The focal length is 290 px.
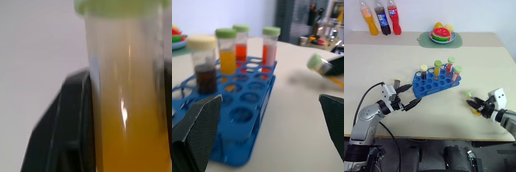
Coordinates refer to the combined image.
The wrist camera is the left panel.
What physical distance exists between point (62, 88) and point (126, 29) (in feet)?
0.083

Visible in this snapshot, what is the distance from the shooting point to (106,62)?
0.083 metres

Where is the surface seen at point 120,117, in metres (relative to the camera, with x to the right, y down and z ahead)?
(0.010, 0.009, 0.081)

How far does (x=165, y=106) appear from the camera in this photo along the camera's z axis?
8.4cm

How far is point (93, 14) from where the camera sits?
0.084 meters

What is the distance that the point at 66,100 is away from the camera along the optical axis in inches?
3.04

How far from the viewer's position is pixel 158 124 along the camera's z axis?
0.082 m

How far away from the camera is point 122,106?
8.1 cm

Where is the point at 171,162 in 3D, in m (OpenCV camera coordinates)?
(0.025, 0.022, 0.083)

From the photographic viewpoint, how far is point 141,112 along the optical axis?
0.266 feet

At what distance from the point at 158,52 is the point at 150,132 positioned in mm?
23

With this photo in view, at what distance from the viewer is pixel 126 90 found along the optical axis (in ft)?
0.265

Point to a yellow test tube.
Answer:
(129, 111)

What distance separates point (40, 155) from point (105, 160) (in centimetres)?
2.4
